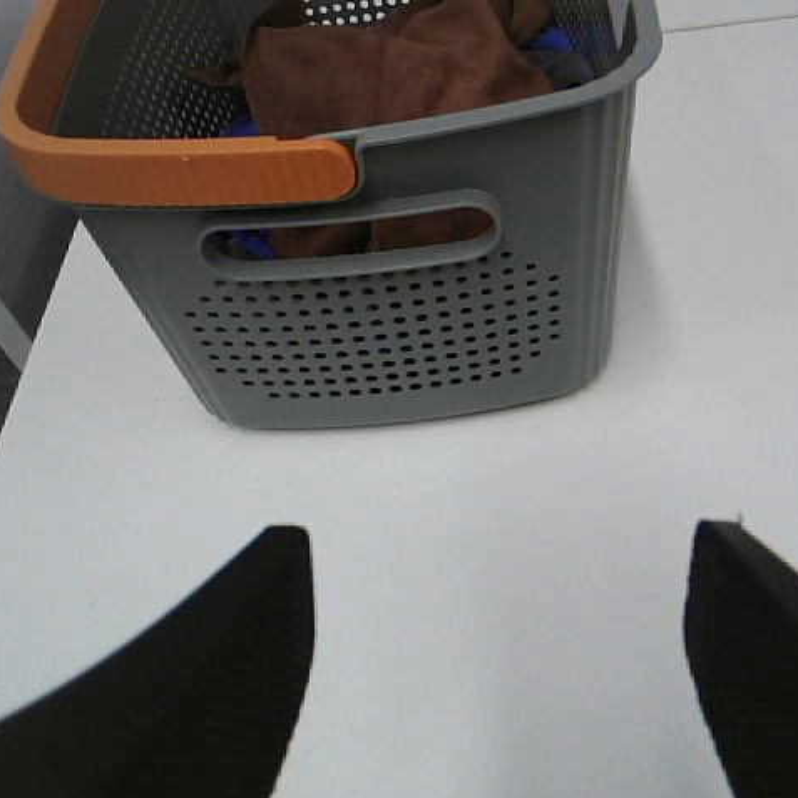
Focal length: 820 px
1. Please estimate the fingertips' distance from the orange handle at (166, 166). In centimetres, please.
23.3 centimetres
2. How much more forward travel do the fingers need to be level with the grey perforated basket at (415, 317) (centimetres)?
25.6 centimetres
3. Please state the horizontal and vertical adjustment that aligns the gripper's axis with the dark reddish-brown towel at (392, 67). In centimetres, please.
4.7 centimetres left / 6.4 centimetres up
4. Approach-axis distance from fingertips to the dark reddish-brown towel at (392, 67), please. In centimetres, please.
33.9 centimetres
